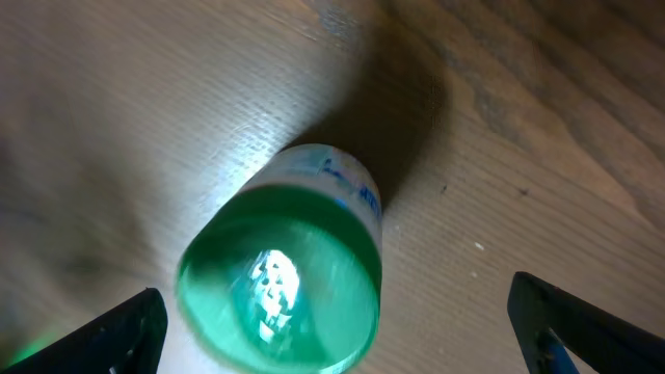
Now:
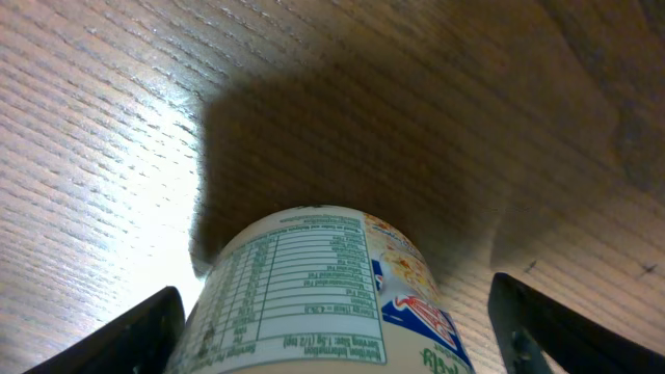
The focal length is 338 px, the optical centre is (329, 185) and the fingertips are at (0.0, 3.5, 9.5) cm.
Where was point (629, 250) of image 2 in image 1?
[505, 178]
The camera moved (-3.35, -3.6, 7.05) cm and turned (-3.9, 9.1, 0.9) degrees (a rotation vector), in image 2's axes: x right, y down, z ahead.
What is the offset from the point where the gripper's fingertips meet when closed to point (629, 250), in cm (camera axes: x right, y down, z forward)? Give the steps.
Match in image 1: (505, 178)
Lens distortion: small
Corrected for the turn = (505, 178) rotated by (3.9, -9.1, -0.9) degrees = (442, 154)
Shift in x = 442 - 629 = -187 px
Pixels from centre = 442 - 329 = 113 px
Depth = (focal length * move right - pixels from centre * move ahead) / shift = (338 * (-3.35) - 113 * 7.05) / (-187) = (-1132.3 - 796.65) / (-187) = -1928.95 / (-187) = 10.3 cm
Right of the camera = (x - centre x) * depth / focal length = (629 - 329) * 10.3 / 338 = 9.1 cm
Down from the camera = (y - centre y) * depth / focal length = (250 - 185) * 10.3 / 338 = 2.0 cm
From the fingertips = (right, down, depth) - fingertips = (9.1, 2.0, 10.3) - (0.0, 3.5, 9.5) = (9.1, -1.5, 0.8) cm
Is that point where the fingertips would close? no
